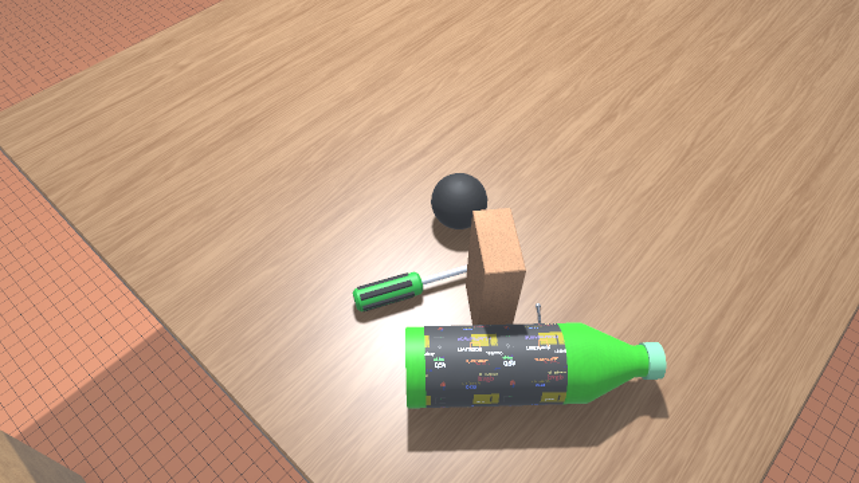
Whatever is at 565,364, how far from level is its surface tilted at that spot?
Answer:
around 26 degrees
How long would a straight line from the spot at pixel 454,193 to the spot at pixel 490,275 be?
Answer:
around 143 millimeters
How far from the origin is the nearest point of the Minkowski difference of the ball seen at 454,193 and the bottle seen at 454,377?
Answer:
around 118 millimeters
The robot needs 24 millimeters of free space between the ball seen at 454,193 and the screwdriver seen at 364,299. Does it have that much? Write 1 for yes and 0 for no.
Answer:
1
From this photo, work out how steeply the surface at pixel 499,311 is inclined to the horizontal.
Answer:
around 90 degrees
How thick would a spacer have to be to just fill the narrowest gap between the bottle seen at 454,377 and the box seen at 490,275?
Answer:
around 4 millimeters
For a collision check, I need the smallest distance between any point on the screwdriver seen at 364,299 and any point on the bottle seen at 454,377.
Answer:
around 46 millimeters
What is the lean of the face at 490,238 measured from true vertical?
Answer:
around 90 degrees
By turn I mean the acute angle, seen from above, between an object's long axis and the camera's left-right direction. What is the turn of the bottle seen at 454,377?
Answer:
around 2 degrees
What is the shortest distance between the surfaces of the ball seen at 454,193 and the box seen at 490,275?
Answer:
around 53 millimeters
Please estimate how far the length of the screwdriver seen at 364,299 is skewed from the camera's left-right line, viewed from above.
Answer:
around 19 degrees
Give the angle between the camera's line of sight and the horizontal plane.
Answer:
around 54 degrees
